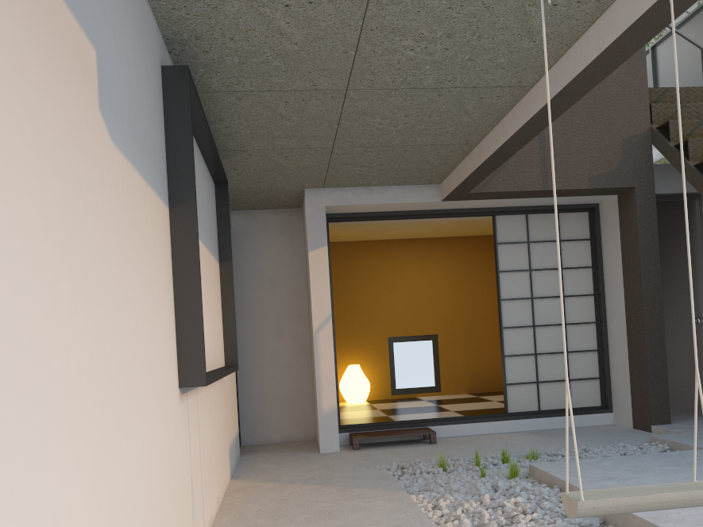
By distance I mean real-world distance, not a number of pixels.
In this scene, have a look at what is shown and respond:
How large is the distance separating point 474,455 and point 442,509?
102cm

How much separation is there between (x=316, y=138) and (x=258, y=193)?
1.57 m

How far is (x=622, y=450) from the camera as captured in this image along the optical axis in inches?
191

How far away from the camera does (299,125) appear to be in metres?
4.23

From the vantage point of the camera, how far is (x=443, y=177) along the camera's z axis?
576 centimetres

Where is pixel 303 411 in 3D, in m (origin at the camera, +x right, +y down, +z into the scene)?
(-0.45, 1.39, 6.48)

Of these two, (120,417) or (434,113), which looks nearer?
(120,417)

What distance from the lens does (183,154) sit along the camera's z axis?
285 cm

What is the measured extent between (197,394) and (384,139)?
2.14 meters

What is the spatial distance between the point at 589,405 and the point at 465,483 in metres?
2.68

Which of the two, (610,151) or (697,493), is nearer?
(697,493)

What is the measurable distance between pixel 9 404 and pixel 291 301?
5518 mm

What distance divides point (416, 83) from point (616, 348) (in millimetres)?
3677

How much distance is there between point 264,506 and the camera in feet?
12.6

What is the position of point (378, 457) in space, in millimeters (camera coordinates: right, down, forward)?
(206, 1483, 5252)

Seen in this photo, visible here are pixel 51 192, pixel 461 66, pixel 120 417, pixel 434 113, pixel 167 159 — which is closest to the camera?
pixel 51 192

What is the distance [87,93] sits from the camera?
170 centimetres

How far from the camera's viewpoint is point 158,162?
2.65 m

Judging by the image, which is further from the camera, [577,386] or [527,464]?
[577,386]

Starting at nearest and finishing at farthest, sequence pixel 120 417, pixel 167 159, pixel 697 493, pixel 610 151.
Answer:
1. pixel 120 417
2. pixel 697 493
3. pixel 167 159
4. pixel 610 151

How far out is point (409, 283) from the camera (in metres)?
9.10

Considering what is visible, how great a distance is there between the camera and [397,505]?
145 inches

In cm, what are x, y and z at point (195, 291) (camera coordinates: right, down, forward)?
(-62, 11, 279)
